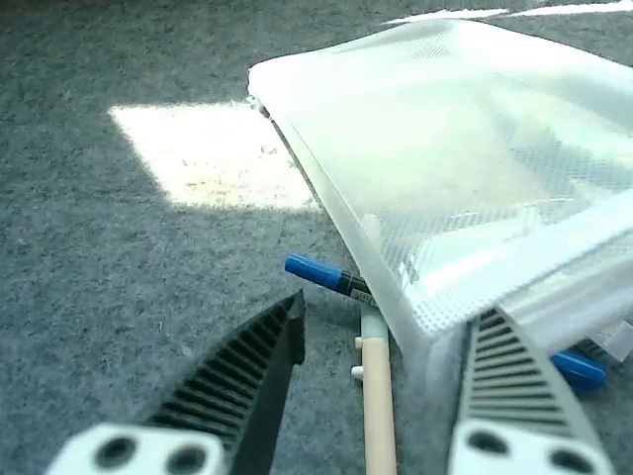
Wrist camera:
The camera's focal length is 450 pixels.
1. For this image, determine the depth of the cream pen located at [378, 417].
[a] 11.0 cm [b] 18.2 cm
b
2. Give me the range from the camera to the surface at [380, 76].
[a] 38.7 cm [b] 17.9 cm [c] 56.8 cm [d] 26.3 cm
d
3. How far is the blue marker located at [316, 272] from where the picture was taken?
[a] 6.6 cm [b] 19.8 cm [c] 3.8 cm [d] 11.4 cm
b
